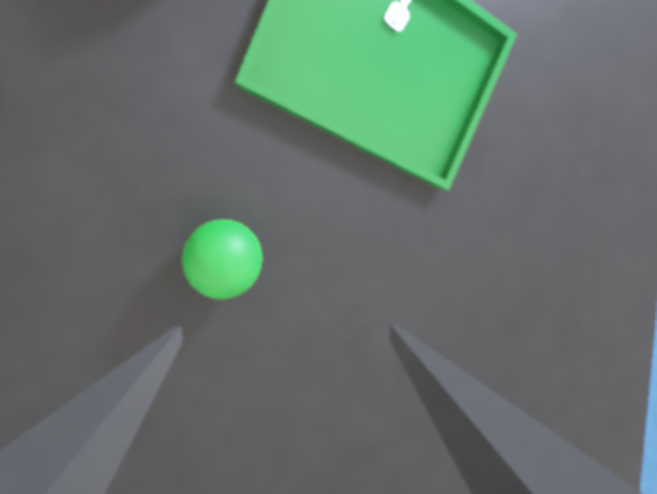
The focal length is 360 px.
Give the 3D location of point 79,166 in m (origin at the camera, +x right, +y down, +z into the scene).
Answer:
(-0.207, -0.067, 0.265)

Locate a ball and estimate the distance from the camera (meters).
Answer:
[222, 259], 0.265 meters

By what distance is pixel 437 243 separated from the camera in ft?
1.38

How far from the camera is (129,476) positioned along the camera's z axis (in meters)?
0.34

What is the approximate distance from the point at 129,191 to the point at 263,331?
186 mm

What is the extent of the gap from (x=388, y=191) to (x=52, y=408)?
1.237 ft

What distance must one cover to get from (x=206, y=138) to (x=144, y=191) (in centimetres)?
7.2

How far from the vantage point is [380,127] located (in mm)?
357

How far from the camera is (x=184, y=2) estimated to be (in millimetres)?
266

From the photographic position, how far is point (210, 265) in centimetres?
26.4

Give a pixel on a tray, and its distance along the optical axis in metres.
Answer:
[366,63], 0.336 metres

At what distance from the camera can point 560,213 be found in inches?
18.83

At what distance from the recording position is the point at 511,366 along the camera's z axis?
1.659 ft

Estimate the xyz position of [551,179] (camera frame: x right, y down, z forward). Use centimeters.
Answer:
(26.3, -8.5, 46.0)

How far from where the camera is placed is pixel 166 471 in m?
0.36

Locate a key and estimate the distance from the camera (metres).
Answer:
[399, 13], 0.333 metres
